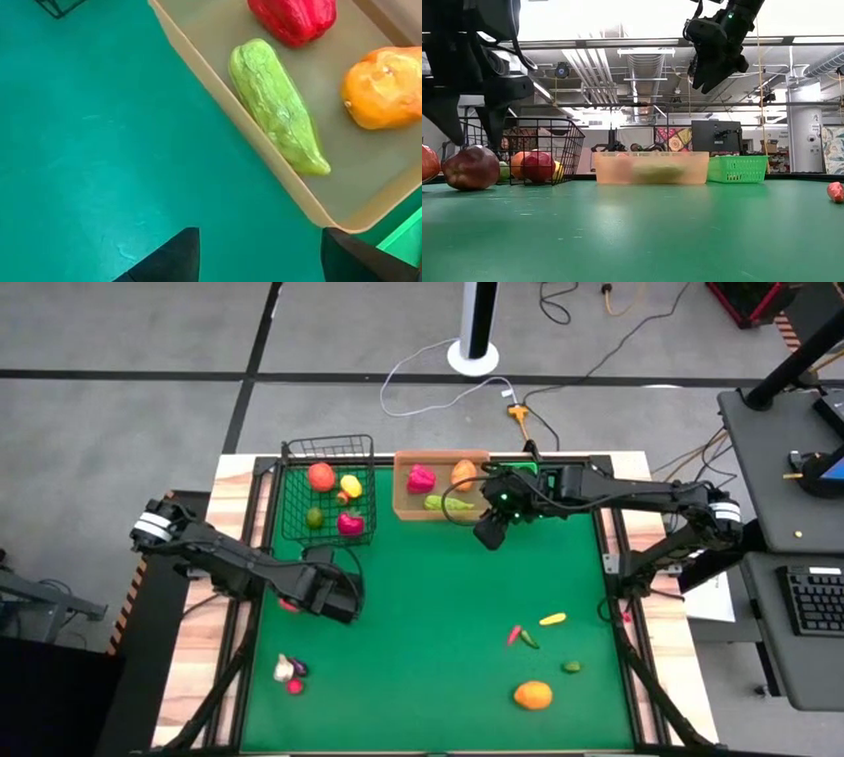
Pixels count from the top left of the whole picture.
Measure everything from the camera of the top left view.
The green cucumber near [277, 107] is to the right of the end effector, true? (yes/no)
Yes

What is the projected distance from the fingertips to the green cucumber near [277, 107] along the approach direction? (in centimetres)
17.5 cm

